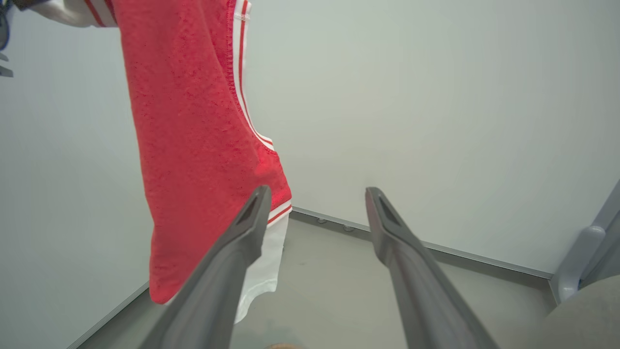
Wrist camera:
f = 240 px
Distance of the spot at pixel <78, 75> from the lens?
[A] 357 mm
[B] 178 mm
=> A
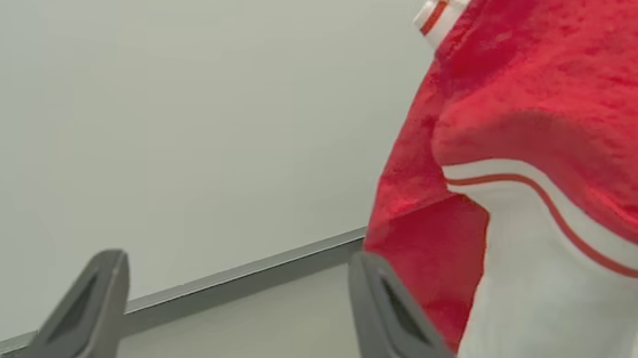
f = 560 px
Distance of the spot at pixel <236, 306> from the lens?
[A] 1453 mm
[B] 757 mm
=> B
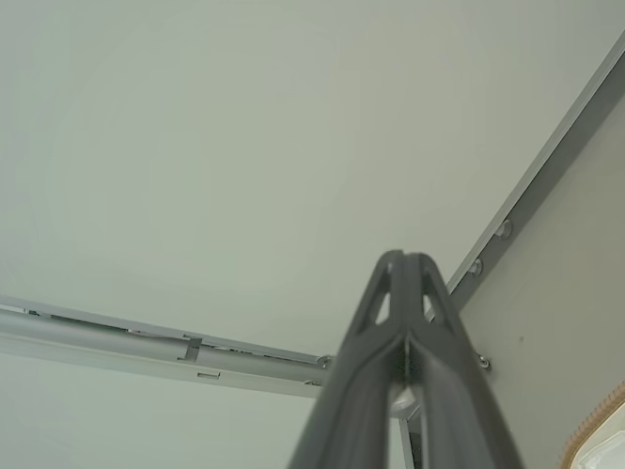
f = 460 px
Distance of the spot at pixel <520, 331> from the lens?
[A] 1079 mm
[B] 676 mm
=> B
